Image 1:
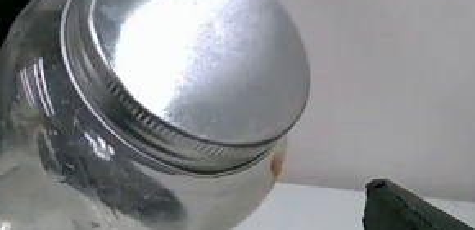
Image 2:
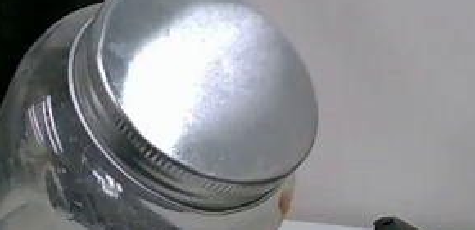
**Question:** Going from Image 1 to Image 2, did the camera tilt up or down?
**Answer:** up

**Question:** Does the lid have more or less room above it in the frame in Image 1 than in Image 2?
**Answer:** less

